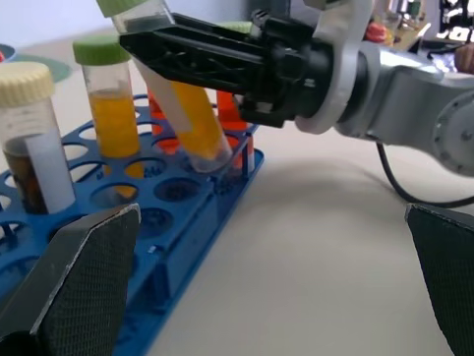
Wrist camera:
required jaw opening for the green-capped yellow tube near 111,107 (centimeters): 2.9
the green-capped yellow tube near 111,107 overall length (centimeters): 7.9
camera-nearest of the tan-capped brown tube near 13,137 and the green-capped yellow tube near 111,107: tan-capped brown tube
